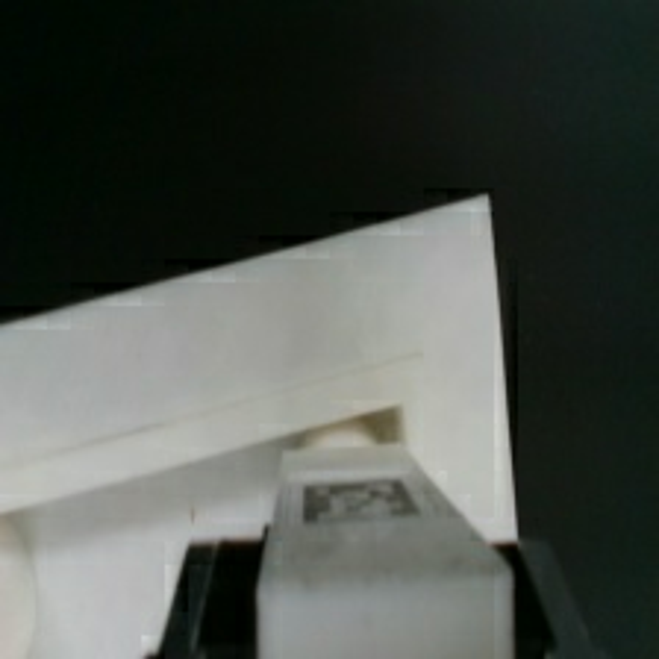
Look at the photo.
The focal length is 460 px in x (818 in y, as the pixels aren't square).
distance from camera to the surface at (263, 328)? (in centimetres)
11.9
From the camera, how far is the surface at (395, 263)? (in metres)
0.119
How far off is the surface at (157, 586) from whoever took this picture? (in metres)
0.146
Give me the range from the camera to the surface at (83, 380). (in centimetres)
11.8
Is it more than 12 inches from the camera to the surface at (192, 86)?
no
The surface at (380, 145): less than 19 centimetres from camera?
yes
